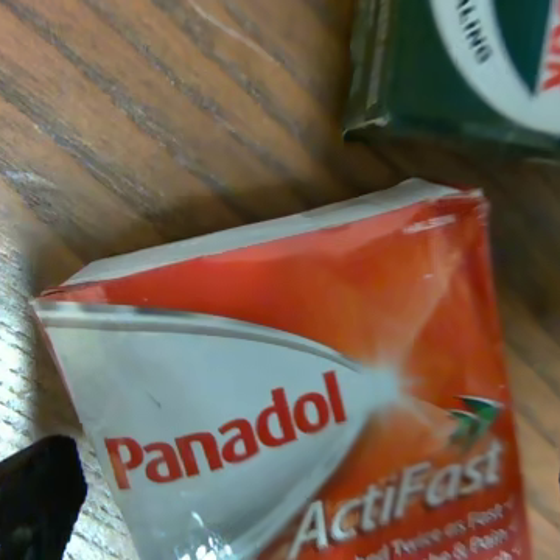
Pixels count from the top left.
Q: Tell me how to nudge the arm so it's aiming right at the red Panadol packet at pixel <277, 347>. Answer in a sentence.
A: The alignment correction needed for the red Panadol packet at pixel <277, 347> in the end effector's frame is 0.4 cm to the left and 2.9 cm up.
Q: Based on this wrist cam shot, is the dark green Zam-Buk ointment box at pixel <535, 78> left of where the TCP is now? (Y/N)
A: N.
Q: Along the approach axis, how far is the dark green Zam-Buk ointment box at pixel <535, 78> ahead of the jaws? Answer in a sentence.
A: Along where the gripper points, the separation between its tips and the dark green Zam-Buk ointment box at pixel <535, 78> is 2.2 cm.
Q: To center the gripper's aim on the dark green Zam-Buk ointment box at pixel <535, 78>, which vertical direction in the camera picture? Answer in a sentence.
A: In the wrist camera image, pointing straight at the dark green Zam-Buk ointment box at pixel <535, 78> requires the gripper to move up.
